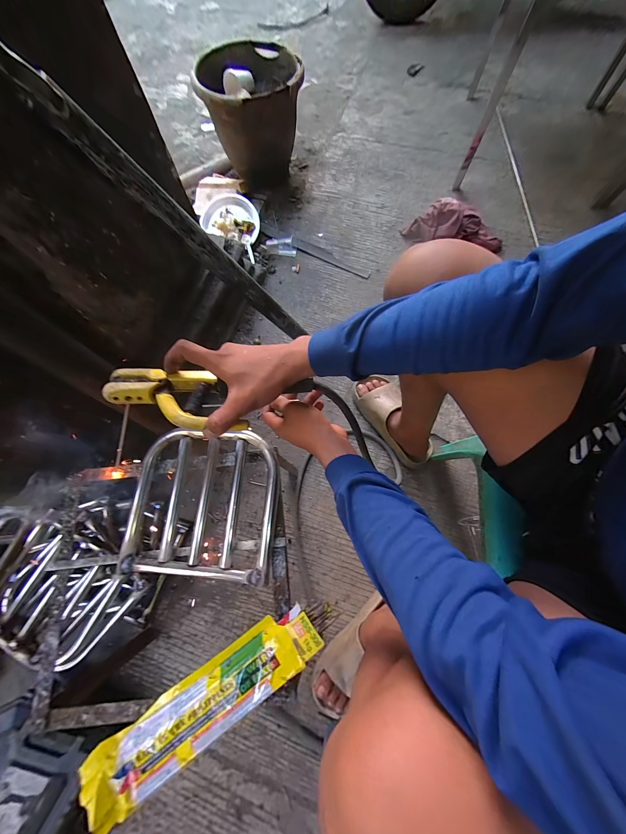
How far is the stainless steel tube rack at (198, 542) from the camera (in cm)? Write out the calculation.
Edge pixels: (130, 509), (277, 509)
Real span ≈ 24.9 cm
Span in pixels = 277 − 130 = 147 px
Focal length ≈ 280 px
Depth = focal length × real span / span in pixels = 280 × 24.9 / 147 = 47.4 cm
